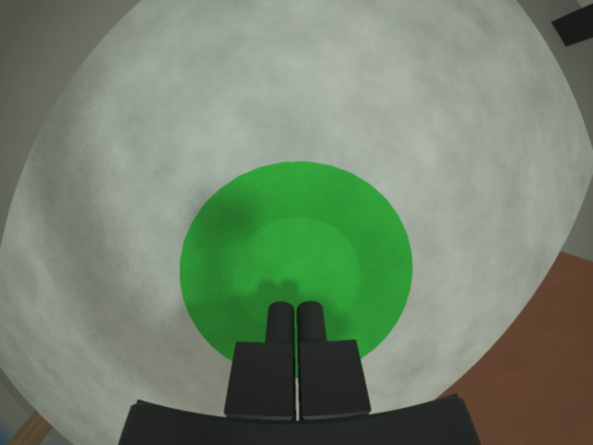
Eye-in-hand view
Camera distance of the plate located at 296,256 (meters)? 0.164 m.
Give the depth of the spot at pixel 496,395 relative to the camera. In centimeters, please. 29.7 cm.
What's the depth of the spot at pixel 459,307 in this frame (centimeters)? 18.4 cm.
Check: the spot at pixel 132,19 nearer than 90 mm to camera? No.
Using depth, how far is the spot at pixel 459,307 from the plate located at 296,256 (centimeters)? 15.9 cm.
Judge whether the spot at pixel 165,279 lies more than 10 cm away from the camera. Yes.
